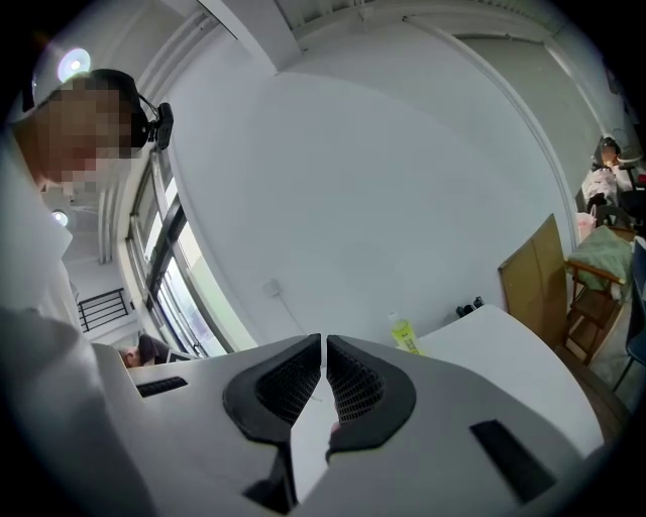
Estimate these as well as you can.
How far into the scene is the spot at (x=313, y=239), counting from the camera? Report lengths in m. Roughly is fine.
The camera is 0.68 meters from the spot at (x=313, y=239).
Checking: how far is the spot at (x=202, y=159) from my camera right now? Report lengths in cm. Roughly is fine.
Depth: 77 centimeters.
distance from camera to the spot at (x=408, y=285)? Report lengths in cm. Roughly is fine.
It's about 62 centimeters away.
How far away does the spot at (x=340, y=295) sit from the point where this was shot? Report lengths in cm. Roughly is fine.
70 centimeters from the camera.
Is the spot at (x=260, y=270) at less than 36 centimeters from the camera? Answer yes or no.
No
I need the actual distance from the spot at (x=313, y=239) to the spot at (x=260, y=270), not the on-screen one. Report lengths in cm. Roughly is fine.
About 34 centimeters.
